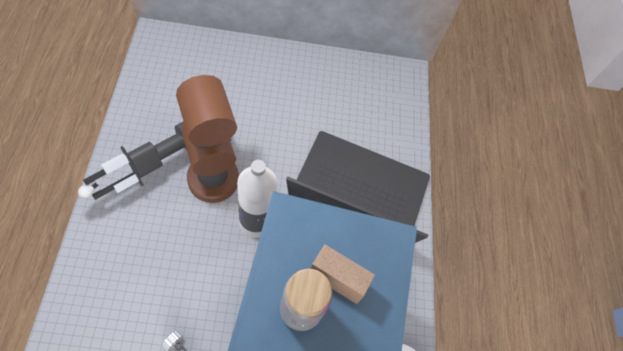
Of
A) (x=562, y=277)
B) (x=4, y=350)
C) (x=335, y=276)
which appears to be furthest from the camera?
(x=562, y=277)

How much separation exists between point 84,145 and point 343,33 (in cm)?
145.8

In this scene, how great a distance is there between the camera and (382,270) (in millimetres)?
804

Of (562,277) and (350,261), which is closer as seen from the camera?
(350,261)

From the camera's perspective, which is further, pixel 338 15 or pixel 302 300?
pixel 338 15

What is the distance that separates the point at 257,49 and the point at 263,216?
2.097 feet

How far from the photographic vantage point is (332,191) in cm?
134.1

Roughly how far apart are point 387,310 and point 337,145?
702 millimetres

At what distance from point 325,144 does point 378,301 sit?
0.693 meters

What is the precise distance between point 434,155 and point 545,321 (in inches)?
36.47

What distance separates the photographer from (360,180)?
136.4 cm

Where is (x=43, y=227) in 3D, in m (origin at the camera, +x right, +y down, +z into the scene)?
(-1.167, 0.225, 2.134)

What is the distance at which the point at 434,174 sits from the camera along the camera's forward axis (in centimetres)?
248.6

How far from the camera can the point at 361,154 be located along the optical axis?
1.405 meters

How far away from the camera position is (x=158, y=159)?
1214 millimetres

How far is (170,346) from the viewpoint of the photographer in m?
1.083

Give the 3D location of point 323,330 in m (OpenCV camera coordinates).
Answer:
(0.019, 0.236, 0.749)

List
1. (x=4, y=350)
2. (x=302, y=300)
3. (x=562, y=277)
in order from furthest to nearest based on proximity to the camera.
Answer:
1. (x=562, y=277)
2. (x=4, y=350)
3. (x=302, y=300)

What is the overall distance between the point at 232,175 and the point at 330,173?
27.0cm

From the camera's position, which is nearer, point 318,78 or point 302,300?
point 302,300

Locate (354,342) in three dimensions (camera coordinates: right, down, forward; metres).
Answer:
(0.066, 0.254, 0.747)

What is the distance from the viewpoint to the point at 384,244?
0.825 m

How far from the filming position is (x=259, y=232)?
123.5 centimetres
